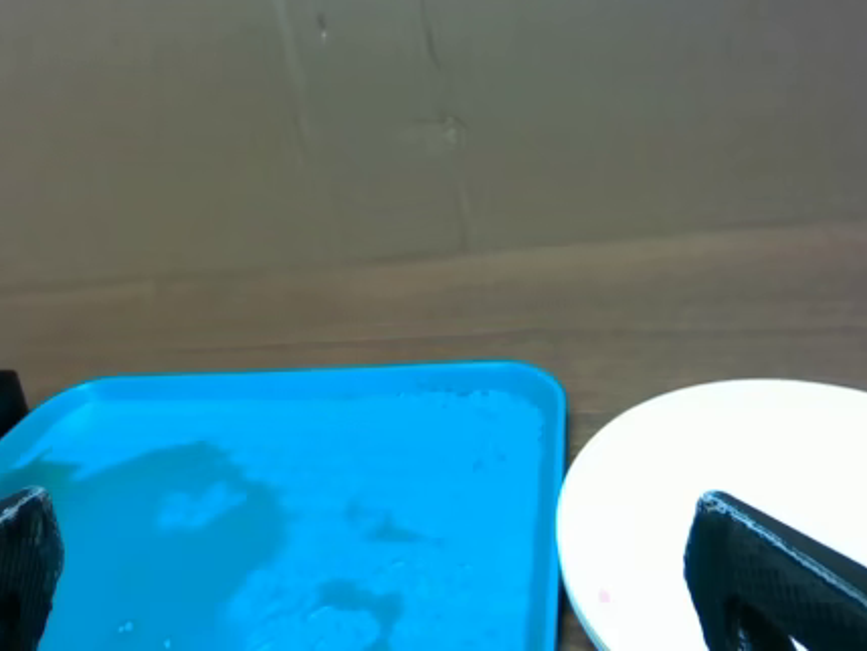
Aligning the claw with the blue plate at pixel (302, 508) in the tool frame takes 40 mm left and 196 mm down.
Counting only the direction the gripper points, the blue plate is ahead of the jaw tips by 210 mm.
